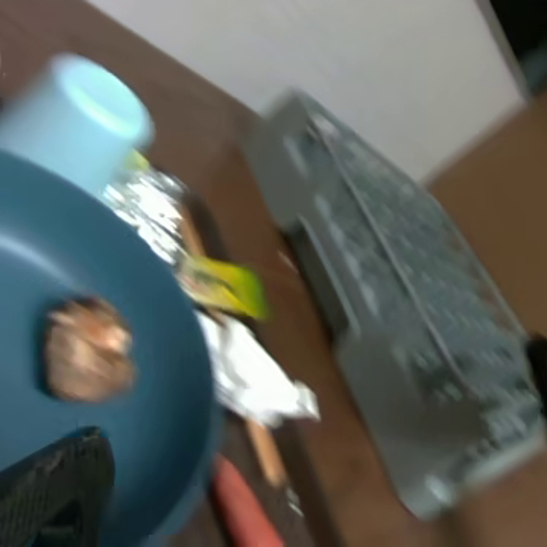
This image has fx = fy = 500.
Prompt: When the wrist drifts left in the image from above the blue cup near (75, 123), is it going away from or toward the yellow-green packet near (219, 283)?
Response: away from

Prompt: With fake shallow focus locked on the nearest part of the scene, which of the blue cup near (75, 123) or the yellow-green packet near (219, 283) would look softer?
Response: the yellow-green packet

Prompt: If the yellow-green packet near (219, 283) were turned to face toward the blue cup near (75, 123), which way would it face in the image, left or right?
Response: left

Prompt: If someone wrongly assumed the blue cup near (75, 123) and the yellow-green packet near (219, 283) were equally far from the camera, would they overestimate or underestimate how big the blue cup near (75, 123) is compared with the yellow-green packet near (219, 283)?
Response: overestimate

